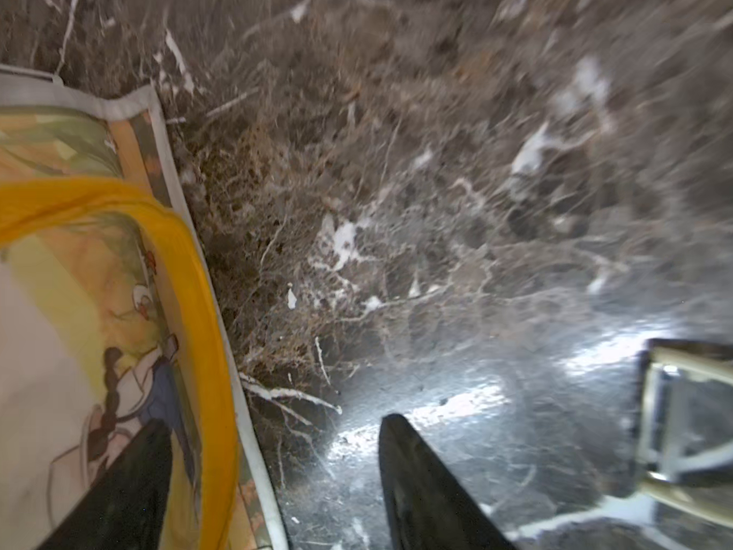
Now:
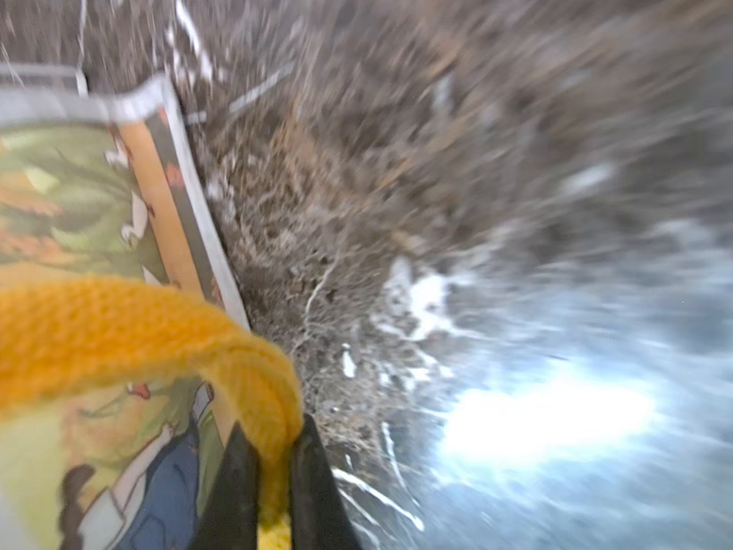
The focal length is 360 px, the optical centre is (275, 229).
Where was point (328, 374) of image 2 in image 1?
[276, 310]
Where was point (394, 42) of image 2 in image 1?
[324, 79]
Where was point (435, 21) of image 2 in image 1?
[347, 70]
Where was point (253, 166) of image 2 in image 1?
[223, 157]
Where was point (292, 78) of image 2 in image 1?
[257, 96]
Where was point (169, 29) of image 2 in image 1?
[157, 53]
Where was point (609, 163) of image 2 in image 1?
[432, 150]
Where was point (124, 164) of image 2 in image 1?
[114, 152]
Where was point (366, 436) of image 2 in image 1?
[303, 352]
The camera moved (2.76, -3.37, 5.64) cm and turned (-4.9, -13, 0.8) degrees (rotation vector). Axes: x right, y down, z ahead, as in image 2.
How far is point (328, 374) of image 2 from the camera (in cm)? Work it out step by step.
In image 1: (276, 310)
Lens distortion: small, but non-square pixels can throw off triangulation
Estimated depth ~ 16.2 cm
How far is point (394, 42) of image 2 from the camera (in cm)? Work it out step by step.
In image 1: (324, 79)
Lens distortion: small, but non-square pixels can throw off triangulation
Estimated depth ~ 10.9 cm
